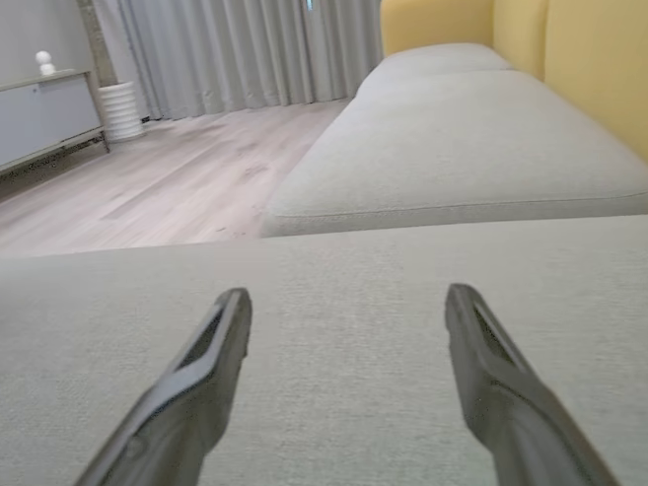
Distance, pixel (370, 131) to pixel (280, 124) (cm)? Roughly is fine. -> 226cm
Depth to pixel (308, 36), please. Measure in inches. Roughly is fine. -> 142in
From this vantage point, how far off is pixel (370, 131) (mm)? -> 906mm
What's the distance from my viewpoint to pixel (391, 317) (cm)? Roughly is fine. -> 31cm
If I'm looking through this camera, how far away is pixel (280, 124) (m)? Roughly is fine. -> 3.08m
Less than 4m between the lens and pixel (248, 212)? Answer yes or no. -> yes
